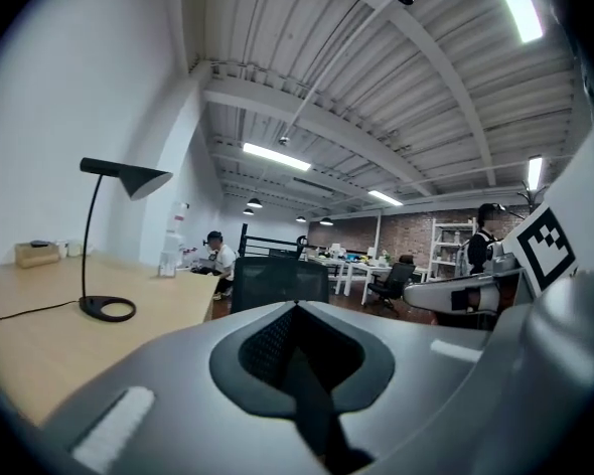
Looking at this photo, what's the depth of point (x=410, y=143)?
202 cm.
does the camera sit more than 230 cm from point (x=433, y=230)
Yep.
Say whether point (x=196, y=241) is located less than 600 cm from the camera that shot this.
Yep.
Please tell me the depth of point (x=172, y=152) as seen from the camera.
112 cm.
